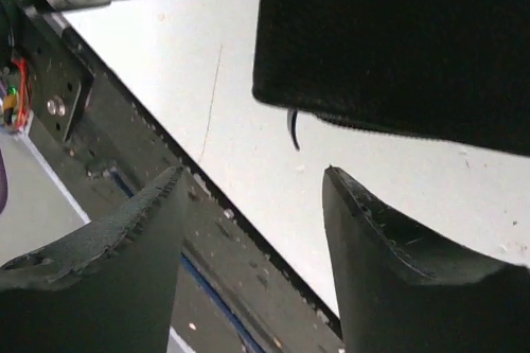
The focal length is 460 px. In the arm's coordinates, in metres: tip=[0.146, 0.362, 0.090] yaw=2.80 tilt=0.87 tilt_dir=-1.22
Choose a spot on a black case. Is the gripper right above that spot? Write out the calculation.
Black case: at (453, 21)
Spot straight below the gripper: (355, 129)
Offset right in the picture: about 0.052 m
Offset up in the picture: about 0.050 m
Picture right, in the arm's axes = (cos(yaw), sin(yaw)) = (cos(2.80), sin(2.80)) = (-0.942, 0.335)
Picture up, in the arm's axes = (-sin(yaw), cos(yaw)) = (-0.335, -0.942)
Move = offset right * picture right + offset up * picture up = 0.052 * (-0.942, 0.335) + 0.050 * (-0.335, -0.942) = (-0.066, -0.030) m
Target = tip + move = (0.146, 0.362) + (-0.066, -0.030) = (0.080, 0.332) m
Length of the move = sqrt((-0.066)^2 + (-0.030)^2) = 0.072 m
Lined up (within 0.02 m)? 0.072 >= 0.02, so no
